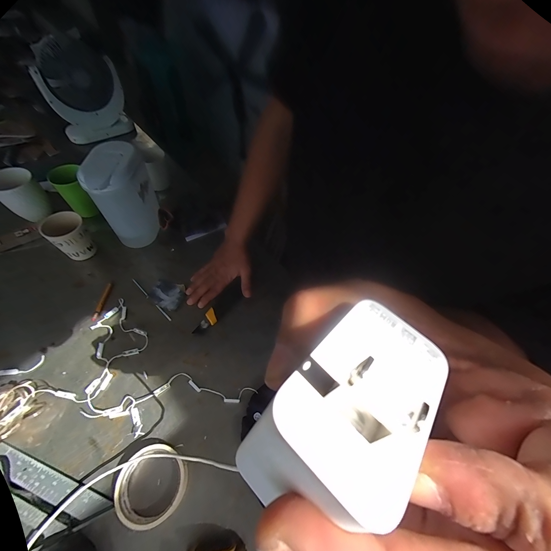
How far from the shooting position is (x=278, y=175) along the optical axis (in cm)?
46.1

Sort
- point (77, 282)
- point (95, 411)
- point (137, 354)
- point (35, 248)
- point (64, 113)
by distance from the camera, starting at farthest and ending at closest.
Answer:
point (64, 113) > point (35, 248) > point (77, 282) > point (137, 354) > point (95, 411)

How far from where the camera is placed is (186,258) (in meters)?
0.605

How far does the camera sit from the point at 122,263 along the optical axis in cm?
58.7

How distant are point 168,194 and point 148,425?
595mm

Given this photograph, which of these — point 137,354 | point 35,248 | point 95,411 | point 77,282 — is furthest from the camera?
point 35,248

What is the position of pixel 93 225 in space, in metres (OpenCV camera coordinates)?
(-0.469, -0.129, 0.648)

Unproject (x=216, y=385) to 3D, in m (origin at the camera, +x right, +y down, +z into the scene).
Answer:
(-0.105, 0.197, 0.449)

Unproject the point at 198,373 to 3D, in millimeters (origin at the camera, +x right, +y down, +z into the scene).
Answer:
(-141, 178, 458)

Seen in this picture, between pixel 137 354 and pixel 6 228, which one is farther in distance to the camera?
pixel 6 228

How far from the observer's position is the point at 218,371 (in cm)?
46.2

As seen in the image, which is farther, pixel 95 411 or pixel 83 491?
pixel 95 411

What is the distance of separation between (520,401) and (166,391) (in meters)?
0.474

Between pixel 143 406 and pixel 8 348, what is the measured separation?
0.902 feet

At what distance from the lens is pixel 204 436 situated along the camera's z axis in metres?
0.403

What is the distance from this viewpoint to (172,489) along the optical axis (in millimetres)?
364

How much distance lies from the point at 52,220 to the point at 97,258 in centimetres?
11.7

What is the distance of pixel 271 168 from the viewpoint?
0.445 meters

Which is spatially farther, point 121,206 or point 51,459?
point 121,206

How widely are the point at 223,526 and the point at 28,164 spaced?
1.128 m

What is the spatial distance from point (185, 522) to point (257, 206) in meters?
0.497

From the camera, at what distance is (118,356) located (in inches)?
18.15

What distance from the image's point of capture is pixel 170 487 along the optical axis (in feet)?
1.200
